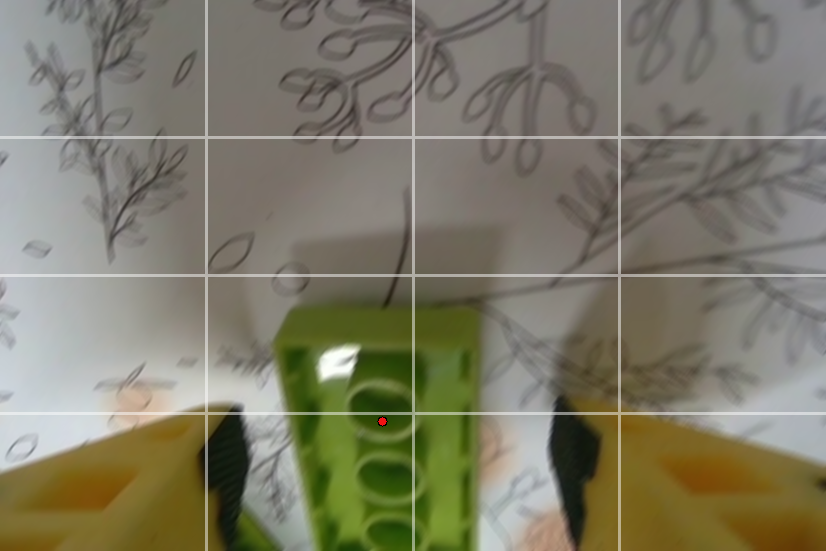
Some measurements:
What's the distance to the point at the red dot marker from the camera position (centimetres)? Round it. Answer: 9
